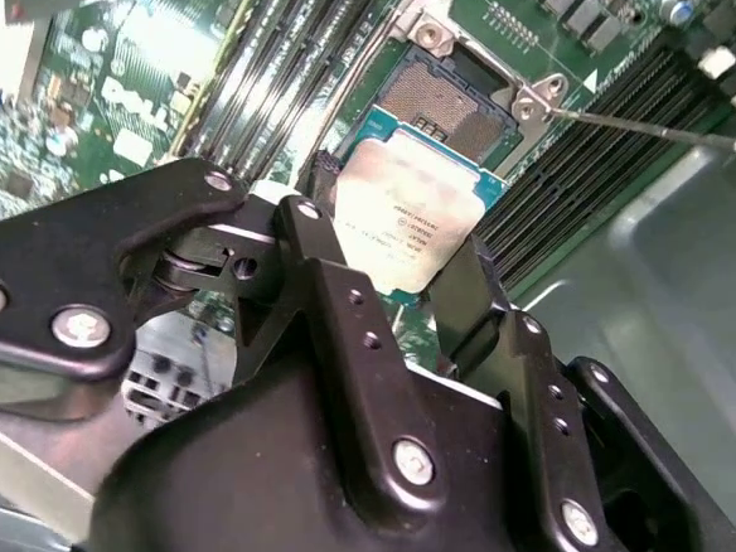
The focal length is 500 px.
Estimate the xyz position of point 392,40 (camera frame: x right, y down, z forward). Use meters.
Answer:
(0.009, -0.084, 0.176)

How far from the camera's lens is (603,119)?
16.3cm

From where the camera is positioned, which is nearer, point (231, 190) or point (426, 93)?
point (231, 190)

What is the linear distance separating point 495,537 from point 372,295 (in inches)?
1.66

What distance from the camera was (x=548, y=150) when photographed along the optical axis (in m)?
0.200

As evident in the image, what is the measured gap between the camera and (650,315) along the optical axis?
18.6 cm

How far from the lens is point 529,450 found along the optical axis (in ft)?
0.267

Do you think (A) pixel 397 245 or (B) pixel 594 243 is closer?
(A) pixel 397 245

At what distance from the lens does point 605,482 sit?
0.106 meters

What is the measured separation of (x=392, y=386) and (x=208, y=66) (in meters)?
0.157

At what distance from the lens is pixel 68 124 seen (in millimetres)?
194

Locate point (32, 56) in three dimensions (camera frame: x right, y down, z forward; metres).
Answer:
(-0.120, -0.079, 0.172)

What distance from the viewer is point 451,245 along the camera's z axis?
151 millimetres

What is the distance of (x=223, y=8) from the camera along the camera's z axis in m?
0.170

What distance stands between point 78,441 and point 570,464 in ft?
0.236

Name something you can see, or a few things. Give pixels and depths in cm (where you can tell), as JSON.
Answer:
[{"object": "thin lever rod", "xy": [644, 125]}, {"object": "cpu", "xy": [414, 214], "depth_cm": 14.4}]

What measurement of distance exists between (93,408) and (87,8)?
0.550 feet

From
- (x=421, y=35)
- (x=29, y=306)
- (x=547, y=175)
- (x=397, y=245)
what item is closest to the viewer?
(x=29, y=306)
